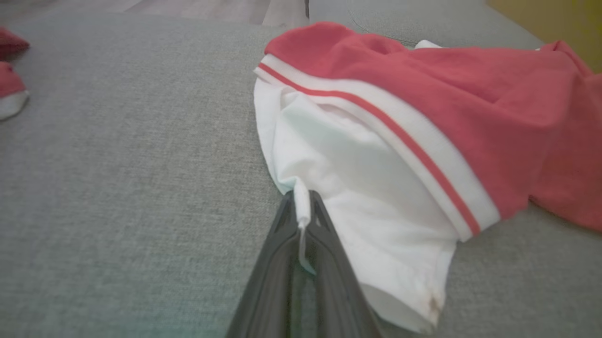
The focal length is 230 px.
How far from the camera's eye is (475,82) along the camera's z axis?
11.9cm

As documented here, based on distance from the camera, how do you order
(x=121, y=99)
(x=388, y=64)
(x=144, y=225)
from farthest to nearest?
(x=121, y=99) > (x=388, y=64) > (x=144, y=225)

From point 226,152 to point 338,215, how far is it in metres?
0.063

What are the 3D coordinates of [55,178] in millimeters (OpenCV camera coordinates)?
(-108, 0, 96)

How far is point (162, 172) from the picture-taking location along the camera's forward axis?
103mm

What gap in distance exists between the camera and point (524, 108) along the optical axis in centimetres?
9.1

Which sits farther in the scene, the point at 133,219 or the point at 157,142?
the point at 157,142

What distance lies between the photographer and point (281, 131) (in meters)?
0.114

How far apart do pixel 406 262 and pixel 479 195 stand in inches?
1.56

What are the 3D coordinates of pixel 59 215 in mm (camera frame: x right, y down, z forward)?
(-96, 14, 86)

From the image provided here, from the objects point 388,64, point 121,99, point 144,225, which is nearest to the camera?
point 144,225

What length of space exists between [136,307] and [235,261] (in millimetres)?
34

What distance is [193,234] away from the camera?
0.291ft

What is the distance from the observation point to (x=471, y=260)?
0.314 ft

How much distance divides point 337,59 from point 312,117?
0.142ft

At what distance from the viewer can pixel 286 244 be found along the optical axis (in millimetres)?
74

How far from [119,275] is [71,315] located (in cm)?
1.7

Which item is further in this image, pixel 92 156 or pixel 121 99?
pixel 121 99

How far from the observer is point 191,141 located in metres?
0.117

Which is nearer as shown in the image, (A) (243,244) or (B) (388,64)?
(A) (243,244)

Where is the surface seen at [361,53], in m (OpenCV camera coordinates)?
(0.032, -0.066, 0.120)

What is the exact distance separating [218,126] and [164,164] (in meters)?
0.035

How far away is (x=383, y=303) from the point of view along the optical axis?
0.254ft
